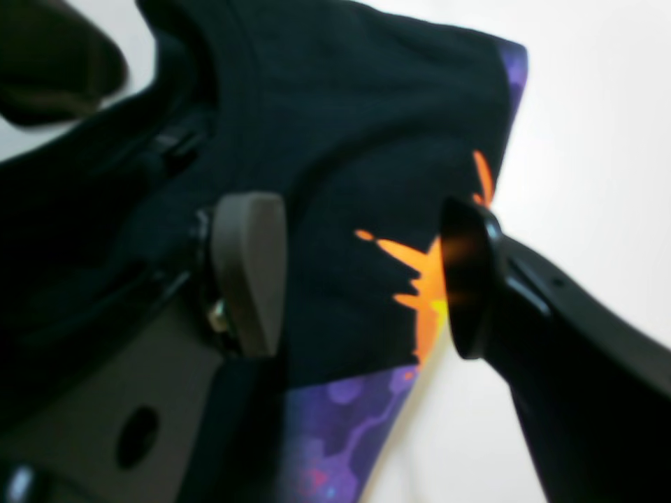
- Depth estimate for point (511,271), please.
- Looks like 0.077 m.
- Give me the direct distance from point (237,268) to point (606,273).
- approx 0.209 m
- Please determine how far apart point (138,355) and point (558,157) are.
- approx 0.245 m
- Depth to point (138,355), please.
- Approximately 0.065 m.
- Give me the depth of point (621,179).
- 0.219 m, roughly.
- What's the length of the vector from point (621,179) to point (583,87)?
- Just about 0.069 m.
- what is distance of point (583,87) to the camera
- I'd estimate 0.241 m.
